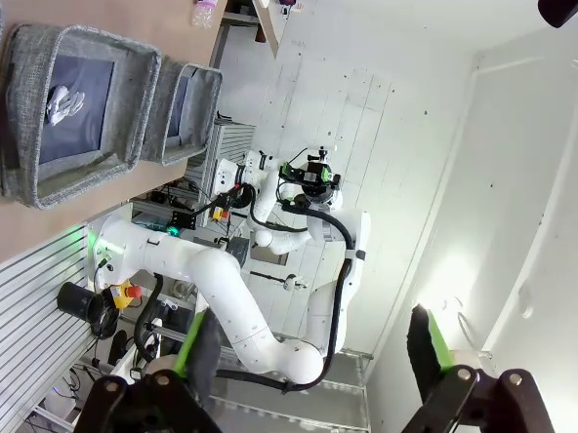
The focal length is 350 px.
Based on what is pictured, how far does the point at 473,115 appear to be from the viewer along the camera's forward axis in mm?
3179

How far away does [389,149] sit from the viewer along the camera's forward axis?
3567 millimetres

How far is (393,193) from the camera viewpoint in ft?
11.97

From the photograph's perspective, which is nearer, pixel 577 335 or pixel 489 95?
pixel 577 335

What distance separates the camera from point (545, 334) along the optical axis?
1.48 meters

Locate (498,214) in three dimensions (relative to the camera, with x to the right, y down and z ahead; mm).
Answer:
(1570, -26, 2336)

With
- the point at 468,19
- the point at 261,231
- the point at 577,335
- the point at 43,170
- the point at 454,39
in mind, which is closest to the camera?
the point at 43,170

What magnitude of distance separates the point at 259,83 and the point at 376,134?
1.33m

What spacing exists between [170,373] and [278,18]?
2827 millimetres

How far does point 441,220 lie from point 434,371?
3.60 m

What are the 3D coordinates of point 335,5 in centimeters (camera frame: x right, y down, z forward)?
(47.7, -221.5, 322.7)

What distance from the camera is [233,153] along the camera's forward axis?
2.36m

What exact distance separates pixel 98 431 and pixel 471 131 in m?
3.73

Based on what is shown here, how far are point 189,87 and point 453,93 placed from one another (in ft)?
10.89

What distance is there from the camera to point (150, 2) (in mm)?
555

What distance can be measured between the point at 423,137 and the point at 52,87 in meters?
3.63

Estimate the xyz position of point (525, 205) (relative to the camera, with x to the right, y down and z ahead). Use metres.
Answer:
(1.580, -0.084, 1.996)

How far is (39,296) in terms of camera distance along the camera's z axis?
25.62 inches

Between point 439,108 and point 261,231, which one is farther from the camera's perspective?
point 439,108

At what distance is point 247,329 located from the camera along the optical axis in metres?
0.84

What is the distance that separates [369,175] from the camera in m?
3.63

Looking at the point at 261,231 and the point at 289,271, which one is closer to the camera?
the point at 261,231

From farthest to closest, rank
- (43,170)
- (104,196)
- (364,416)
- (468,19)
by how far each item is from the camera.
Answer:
(364,416), (468,19), (104,196), (43,170)
